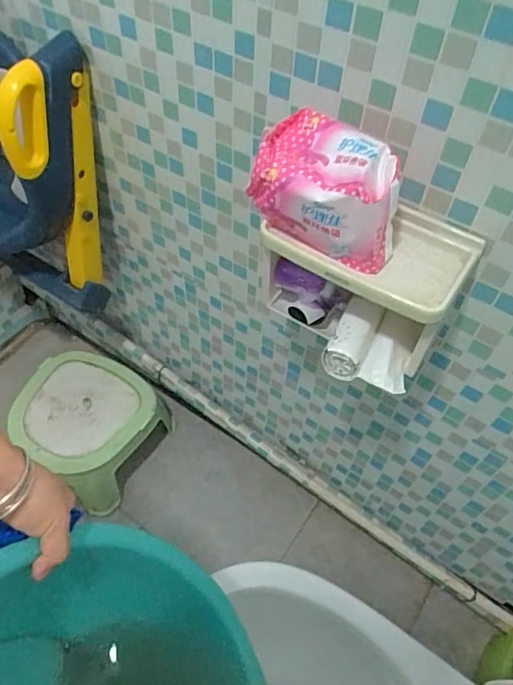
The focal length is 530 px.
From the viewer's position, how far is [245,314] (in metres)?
0.953

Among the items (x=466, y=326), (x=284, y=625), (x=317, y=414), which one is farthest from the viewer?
(x=317, y=414)

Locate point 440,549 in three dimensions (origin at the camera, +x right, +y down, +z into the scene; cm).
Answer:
(38.1, 43.0, 109.6)

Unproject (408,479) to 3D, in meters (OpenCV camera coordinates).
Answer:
(0.289, 0.260, 1.003)

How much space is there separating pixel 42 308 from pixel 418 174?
3.908 ft

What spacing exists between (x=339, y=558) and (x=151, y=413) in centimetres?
53.6

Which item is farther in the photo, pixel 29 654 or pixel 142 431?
pixel 142 431

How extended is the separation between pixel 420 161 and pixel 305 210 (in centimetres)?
14.5

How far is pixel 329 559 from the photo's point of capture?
3.930ft

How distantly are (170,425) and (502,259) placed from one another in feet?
3.161

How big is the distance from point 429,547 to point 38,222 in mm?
992

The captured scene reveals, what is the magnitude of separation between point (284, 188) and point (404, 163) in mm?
144

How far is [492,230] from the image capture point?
558 mm

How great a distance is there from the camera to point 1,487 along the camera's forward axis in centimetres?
39.5

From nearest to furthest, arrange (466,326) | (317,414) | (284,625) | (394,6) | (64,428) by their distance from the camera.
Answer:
(394,6), (466,326), (284,625), (317,414), (64,428)

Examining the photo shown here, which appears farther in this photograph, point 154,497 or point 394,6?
point 154,497

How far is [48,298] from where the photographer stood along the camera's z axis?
1.383 m

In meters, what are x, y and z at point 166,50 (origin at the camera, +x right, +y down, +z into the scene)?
(-0.111, -0.359, 0.647)

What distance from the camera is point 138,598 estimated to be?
528 millimetres

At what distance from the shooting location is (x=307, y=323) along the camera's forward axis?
666mm

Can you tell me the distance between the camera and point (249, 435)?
118.0cm

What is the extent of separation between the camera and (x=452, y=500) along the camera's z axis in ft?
3.163

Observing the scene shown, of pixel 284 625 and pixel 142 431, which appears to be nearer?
pixel 284 625
